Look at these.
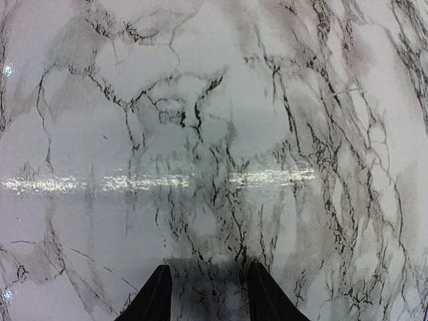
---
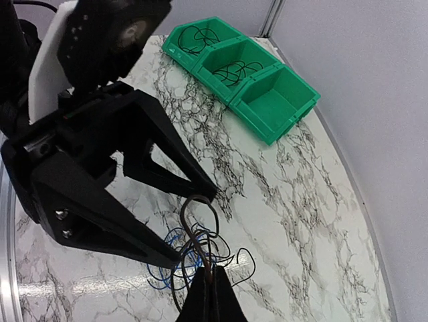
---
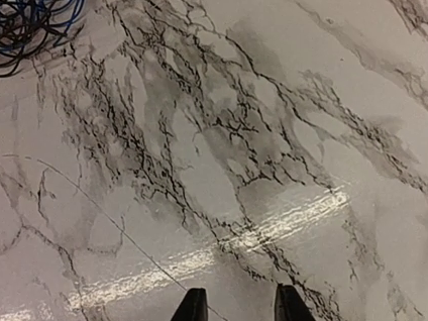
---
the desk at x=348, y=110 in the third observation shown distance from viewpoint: 20.6 cm.
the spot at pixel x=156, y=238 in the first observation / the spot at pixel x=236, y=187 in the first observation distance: 4.2 cm.
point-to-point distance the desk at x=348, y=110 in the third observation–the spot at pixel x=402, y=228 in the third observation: 8.1 cm.
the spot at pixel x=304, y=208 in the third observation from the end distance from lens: 9.6 cm.
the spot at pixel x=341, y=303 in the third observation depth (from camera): 17.4 cm.
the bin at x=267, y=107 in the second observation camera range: 52.7 cm.
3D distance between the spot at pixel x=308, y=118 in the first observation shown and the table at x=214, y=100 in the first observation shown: 4.4 cm.
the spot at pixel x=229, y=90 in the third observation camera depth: 21.3 cm.
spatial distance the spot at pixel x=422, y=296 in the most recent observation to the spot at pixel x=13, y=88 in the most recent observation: 30.3 cm.
